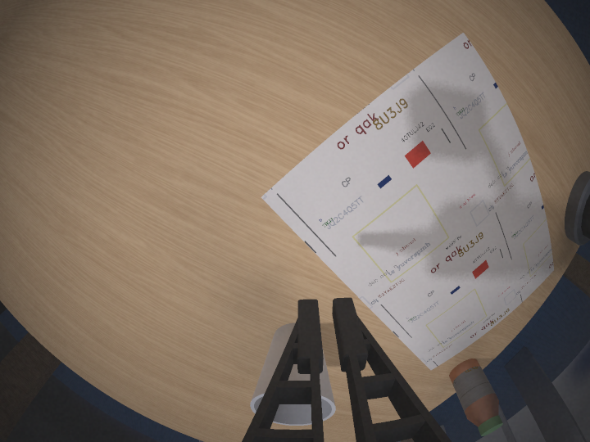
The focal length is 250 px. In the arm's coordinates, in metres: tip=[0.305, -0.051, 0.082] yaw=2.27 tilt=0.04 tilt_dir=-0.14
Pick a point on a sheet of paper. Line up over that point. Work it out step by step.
Sheet of paper: pixel (427, 205)
Spot straight below the gripper: (318, 234)
Gap right in the image ≈ 0.085 m
Gap up in the image ≈ 0.022 m
Image right, in the arm's axes = (cos(yaw), sin(yaw)) = (cos(2.27), sin(2.27)) = (-0.644, 0.765)
Image up, in the arm's axes = (-sin(yaw), cos(yaw)) = (-0.765, -0.644)
Move = gap right × image right + gap up × image up = 0.085 × (-0.644, 0.765) + 0.022 × (-0.765, -0.644) = (-0.072, 0.051) m
Goal = tip + move = (0.305, -0.051) + (-0.072, 0.051) = (0.233, 0.000) m
Distance to move = √((-0.072)² + 0.051²) = 0.088 m
Already lined up (within 0.02 m)? 0.088 ≥ 0.02, so no
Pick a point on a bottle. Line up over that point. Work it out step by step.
Bottle: pixel (476, 396)
Spot straight below the gripper: (318, 234)
Gap right in the image ≈ 0.196 m
Gap up in the image ≈ -0.195 m
Image right, in the arm's axes = (cos(yaw), sin(yaw)) = (cos(2.27), sin(2.27)) = (-0.644, 0.765)
Image up, in the arm's axes = (-sin(yaw), cos(yaw)) = (-0.765, -0.644)
Move = gap right × image right + gap up × image up = 0.196 × (-0.644, 0.765) + (-0.195) × (-0.765, -0.644) = (0.023, 0.276) m
Goal = tip + move = (0.305, -0.051) + (0.023, 0.276) = (0.328, 0.225) m
Distance to move = √(0.023² + 0.276²) = 0.277 m
Already lined up (within 0.02 m)? 0.277 ≥ 0.02, so no
